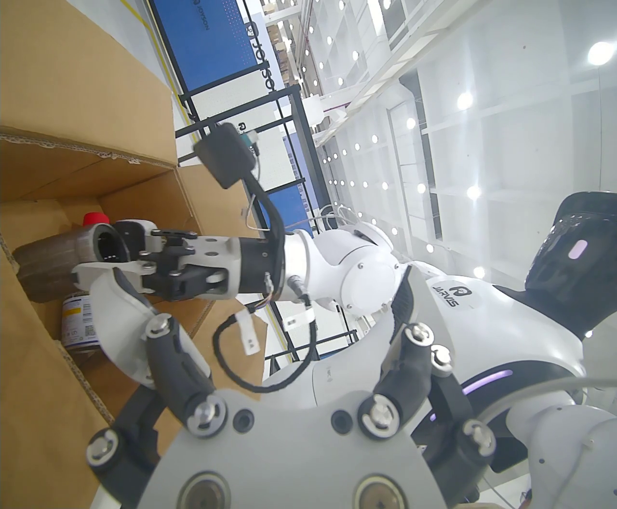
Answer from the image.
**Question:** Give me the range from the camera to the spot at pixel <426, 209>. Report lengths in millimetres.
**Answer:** 5509 millimetres.

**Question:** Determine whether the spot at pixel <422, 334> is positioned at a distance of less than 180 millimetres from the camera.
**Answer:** Yes.

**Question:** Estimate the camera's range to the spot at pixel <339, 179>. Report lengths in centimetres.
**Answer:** 731.6 centimetres.

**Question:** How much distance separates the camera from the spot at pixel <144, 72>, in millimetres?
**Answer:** 288 millimetres.

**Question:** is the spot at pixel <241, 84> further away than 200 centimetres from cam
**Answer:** Yes.

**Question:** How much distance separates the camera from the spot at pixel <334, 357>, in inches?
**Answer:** 20.6 inches.

